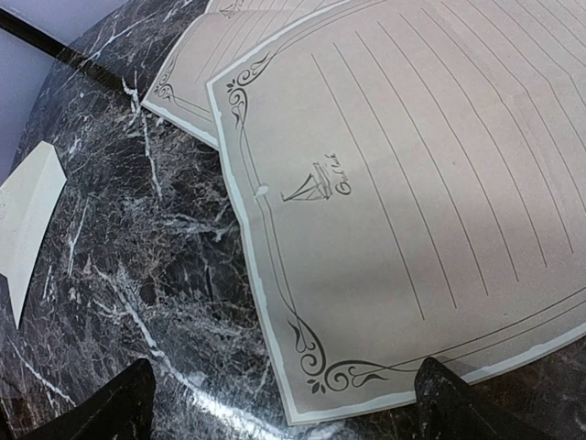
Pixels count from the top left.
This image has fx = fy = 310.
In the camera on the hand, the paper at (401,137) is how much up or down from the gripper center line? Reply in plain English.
Looks like 2.6 in up.

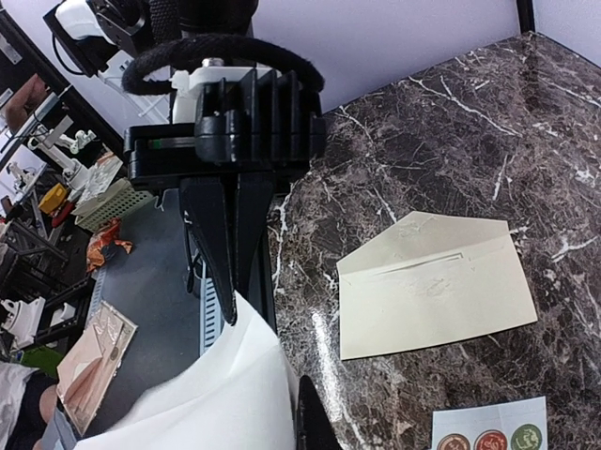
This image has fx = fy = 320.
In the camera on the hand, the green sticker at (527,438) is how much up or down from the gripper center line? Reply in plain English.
Looks like 6.7 in down.

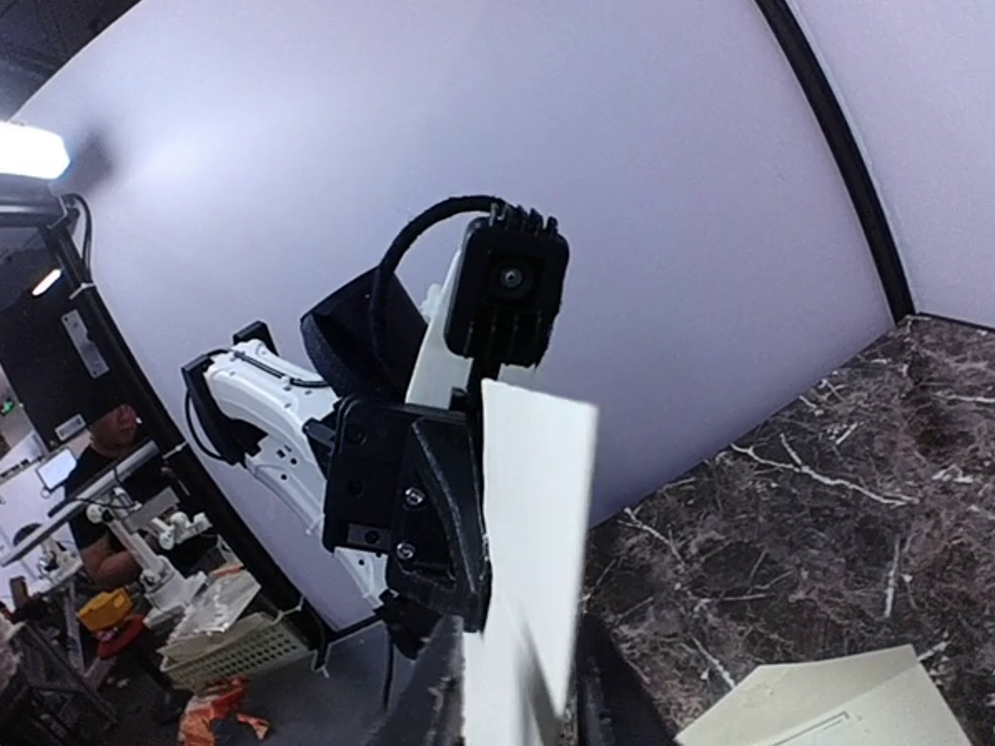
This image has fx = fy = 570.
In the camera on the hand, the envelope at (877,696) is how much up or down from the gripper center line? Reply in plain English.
Looks like 10.2 in down.

